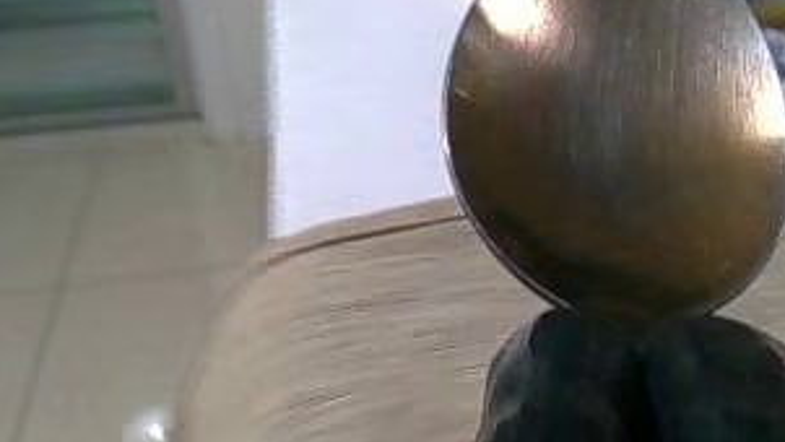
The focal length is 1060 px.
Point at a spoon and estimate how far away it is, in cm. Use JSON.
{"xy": [617, 107], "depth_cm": 12.7}
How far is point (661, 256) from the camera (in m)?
0.121
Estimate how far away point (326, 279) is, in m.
0.235
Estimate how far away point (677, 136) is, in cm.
12.6
